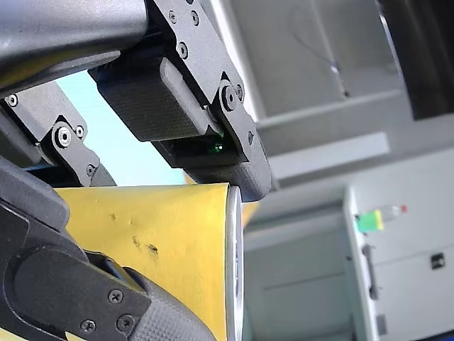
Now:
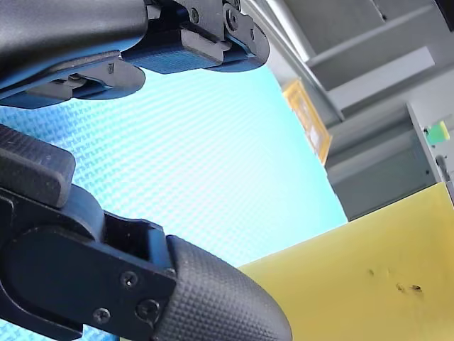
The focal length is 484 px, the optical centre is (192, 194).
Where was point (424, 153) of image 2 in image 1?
[348, 239]
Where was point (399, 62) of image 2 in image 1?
[350, 142]
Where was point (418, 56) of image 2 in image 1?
[371, 140]
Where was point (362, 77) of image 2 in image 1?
[307, 151]
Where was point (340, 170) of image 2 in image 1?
[254, 239]
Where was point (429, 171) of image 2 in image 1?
[350, 258]
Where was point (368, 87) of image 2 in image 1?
[311, 161]
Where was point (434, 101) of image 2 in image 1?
[377, 188]
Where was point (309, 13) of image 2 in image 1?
[270, 75]
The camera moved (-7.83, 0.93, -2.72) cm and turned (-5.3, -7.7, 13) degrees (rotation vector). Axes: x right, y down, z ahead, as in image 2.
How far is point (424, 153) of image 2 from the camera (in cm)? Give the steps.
Match in image 1: (348, 239)
Lens distortion: too large to triangulate
Estimated depth ≈ 142.5 cm
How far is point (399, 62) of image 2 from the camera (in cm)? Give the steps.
Match in image 1: (350, 142)
Lens distortion: too large to triangulate
Estimated depth ≈ 223.7 cm
